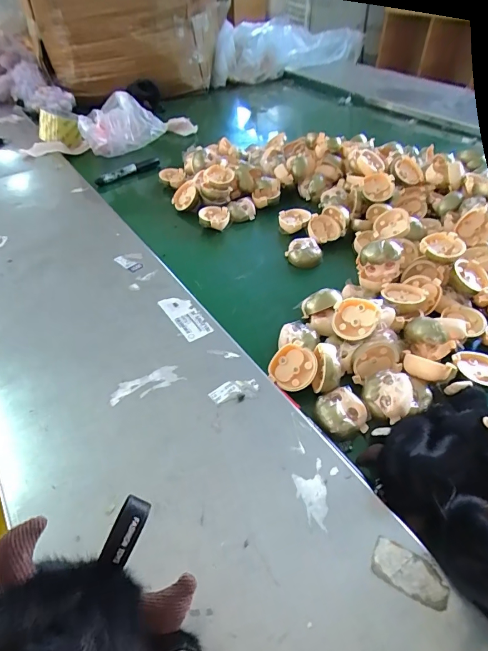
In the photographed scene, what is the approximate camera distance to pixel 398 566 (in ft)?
0.879

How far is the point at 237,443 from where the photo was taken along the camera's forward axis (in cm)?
33.4

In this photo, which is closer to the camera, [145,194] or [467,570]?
[467,570]

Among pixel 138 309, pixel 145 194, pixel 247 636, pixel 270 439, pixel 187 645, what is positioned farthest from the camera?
pixel 145 194

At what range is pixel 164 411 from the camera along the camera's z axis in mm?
360

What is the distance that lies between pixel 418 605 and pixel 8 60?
127.3cm

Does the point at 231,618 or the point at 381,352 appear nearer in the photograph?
the point at 231,618

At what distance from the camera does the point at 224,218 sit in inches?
24.30

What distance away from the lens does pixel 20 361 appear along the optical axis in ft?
1.336

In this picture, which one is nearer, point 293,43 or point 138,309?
point 138,309

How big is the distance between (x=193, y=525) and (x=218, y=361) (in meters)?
0.159

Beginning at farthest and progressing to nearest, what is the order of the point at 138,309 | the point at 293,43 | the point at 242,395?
the point at 293,43, the point at 138,309, the point at 242,395

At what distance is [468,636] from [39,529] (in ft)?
0.847

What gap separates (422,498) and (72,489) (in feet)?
0.885

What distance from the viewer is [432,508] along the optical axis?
0.962ft

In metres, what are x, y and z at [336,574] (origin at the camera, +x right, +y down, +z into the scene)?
(0.063, 0.169, 0.267)

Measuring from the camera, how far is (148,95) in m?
1.073

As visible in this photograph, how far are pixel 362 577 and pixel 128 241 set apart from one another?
0.483m

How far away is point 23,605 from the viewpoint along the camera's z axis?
0.482 feet

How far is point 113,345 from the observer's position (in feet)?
1.377

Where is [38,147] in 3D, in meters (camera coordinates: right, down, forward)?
(-0.412, -0.356, 0.790)

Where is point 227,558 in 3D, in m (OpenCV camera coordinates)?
(-0.012, 0.162, 0.273)

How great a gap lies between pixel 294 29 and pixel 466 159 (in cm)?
82.9
